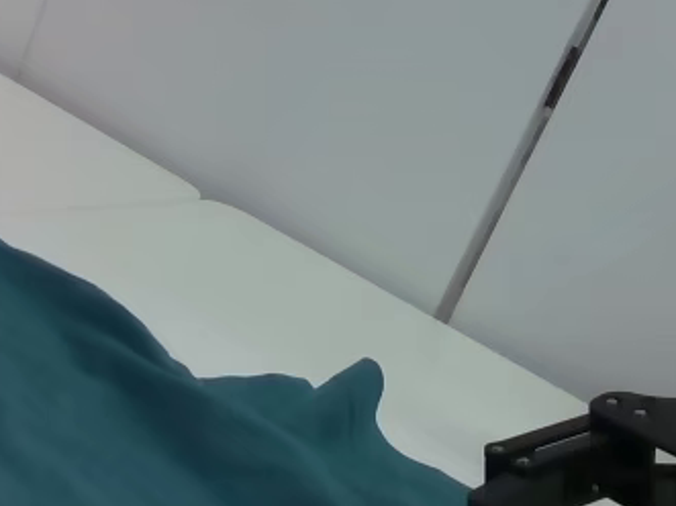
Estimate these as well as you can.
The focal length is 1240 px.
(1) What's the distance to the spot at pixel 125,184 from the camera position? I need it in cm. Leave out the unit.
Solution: 81
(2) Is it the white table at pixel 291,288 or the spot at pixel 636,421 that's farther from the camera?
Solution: white table at pixel 291,288
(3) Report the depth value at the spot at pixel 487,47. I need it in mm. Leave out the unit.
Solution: 808
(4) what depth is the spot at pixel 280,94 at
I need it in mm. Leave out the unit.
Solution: 864
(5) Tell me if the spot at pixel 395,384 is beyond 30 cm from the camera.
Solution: yep
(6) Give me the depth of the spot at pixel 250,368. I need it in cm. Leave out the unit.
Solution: 61
